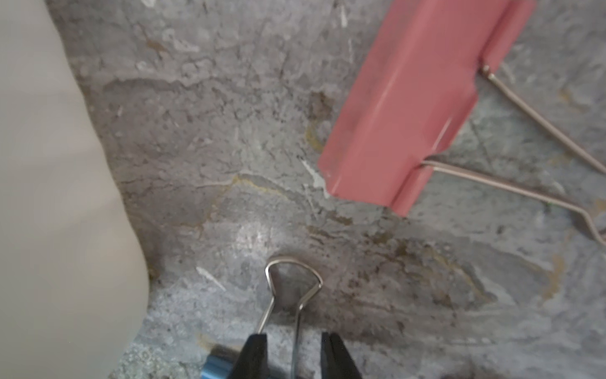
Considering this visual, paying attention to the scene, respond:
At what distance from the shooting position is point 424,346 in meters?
0.10

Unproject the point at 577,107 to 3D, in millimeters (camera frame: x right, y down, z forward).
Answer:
(66, -19, 69)

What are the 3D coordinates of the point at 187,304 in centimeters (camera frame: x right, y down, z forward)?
(-4.6, 4.2, 10.9)

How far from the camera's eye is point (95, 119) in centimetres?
9.0

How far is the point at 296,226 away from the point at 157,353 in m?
0.09

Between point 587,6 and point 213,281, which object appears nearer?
point 587,6

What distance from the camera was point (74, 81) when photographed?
8.5cm

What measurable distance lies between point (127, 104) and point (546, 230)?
12.9 cm

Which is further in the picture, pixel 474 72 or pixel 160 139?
pixel 160 139

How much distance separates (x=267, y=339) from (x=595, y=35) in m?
0.12

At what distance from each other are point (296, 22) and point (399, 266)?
0.241 feet

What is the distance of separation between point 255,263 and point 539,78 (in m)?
0.09

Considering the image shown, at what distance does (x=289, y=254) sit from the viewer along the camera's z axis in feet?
0.31

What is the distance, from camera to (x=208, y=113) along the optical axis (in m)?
0.08

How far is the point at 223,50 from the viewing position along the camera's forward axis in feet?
0.25

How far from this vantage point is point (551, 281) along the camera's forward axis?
3.29 inches

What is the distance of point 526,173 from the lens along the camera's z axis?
0.07 meters

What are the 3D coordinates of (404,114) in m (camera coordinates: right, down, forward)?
(0.022, -0.016, 0.063)

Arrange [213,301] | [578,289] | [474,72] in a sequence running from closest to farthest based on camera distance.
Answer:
[474,72] < [578,289] < [213,301]

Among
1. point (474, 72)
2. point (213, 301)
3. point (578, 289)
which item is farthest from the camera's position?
point (213, 301)

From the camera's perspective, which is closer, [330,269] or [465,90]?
[465,90]

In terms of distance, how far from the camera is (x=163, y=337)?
4.61 inches

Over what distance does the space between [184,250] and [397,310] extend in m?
0.08
